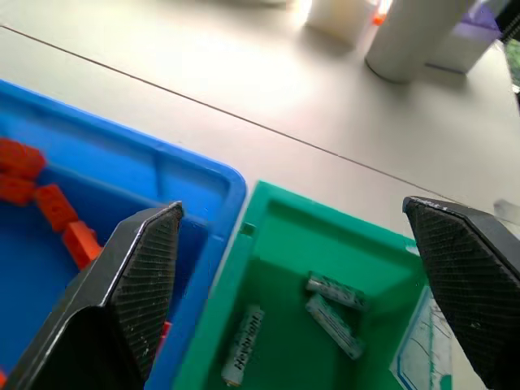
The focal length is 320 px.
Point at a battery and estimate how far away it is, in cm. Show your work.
Location: (240, 351)
Edges: (233, 342), (252, 348)
Size in the image = sqrt((252 - 233)^2 + (348 - 342)^2) = 20 px
Actual size ≈ 1.2 cm
Depth = focal length * actual size / size in the image = 320 * 1.2 / 20 = 19.2 cm
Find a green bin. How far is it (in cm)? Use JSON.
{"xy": [298, 248], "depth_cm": 20.6}
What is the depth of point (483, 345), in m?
0.07
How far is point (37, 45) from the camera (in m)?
0.29
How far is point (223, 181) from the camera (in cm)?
18.7
